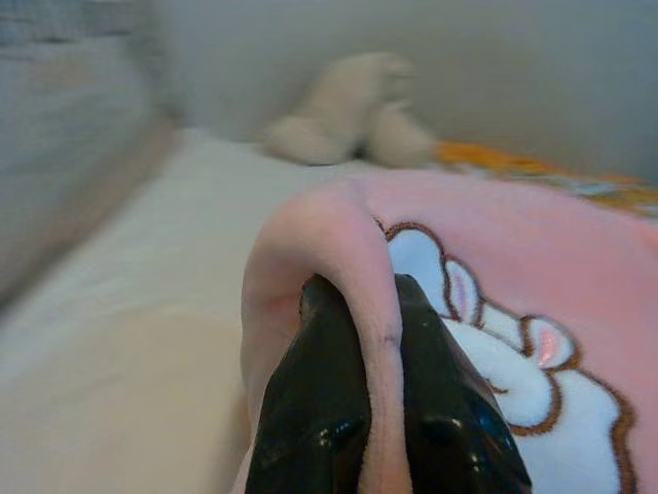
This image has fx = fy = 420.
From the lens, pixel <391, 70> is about 101.9 cm away.
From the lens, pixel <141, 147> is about 86.2 cm away.
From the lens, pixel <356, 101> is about 100.9 cm away.
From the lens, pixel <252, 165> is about 92.6 cm away.
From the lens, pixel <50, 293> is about 45.4 cm away.
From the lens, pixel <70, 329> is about 41.3 cm away.
